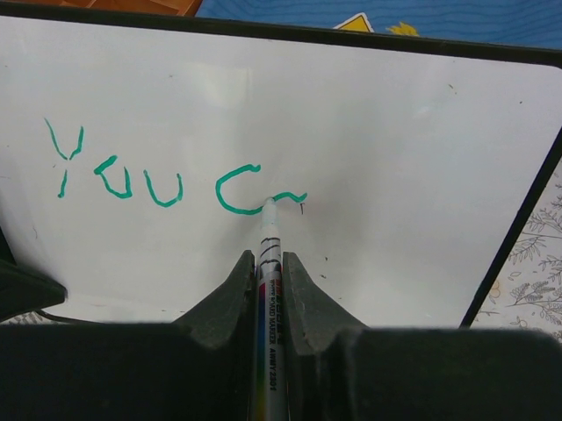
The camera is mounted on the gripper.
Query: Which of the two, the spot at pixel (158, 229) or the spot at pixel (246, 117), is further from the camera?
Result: spot at pixel (158, 229)
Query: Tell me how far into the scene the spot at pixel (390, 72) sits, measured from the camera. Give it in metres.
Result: 0.154
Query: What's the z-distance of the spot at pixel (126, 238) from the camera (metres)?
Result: 0.221
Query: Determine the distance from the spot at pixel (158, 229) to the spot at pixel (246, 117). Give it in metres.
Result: 0.087
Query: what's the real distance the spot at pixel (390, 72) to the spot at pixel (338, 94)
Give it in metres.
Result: 0.022
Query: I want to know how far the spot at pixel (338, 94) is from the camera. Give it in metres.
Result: 0.161
